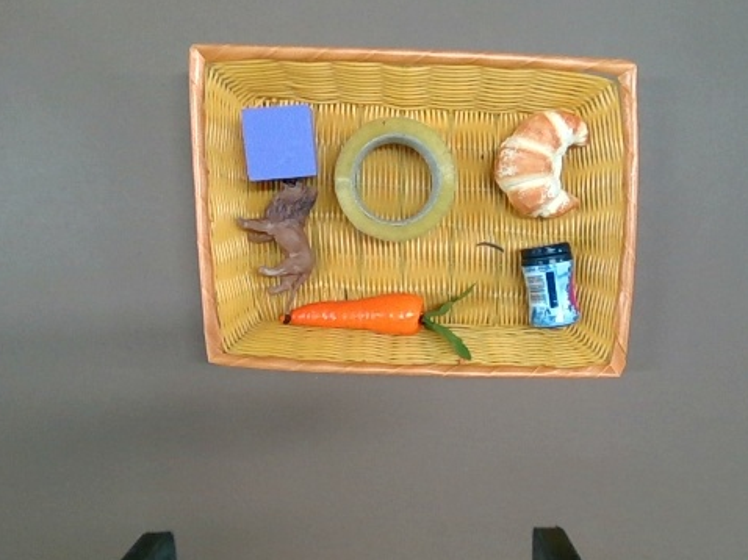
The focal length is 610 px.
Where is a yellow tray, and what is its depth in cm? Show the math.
Pixel: (474, 96)
Edge pixels: (196, 206), (636, 219)
Span in the image = √((636 − 196)² + (219 − 206)²) = 440 px
Physical span ≈ 39.5 cm
Depth = focal length × physical span / span in the image = 610 × 39.5 / 440 = 54.8 cm
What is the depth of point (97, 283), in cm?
60.8
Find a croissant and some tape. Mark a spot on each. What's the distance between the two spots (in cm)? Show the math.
Croissant: at (529, 158), depth ≈ 55.2 cm
Tape: at (409, 132), depth ≈ 54.4 cm
Offset across the image ≈ 11.2 cm
Depth offset = 55.2 − 54.4 = 0.8 cm
Distance = √(offset across the image² + depth offset²) = √(11.2² + 0.8²) = 11.2 cm
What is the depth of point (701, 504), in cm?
65.8
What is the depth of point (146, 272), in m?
0.61
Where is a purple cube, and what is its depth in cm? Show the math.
Pixel: (279, 144)
Edge pixels: (276, 107), (282, 179)
Span in the image = √((282 − 276)² + (179 − 107)²) = 72 px
Physical span ≈ 6.1 cm
Depth = focal length × physical span / span in the image = 610 × 6.1 / 72 = 51.7 cm
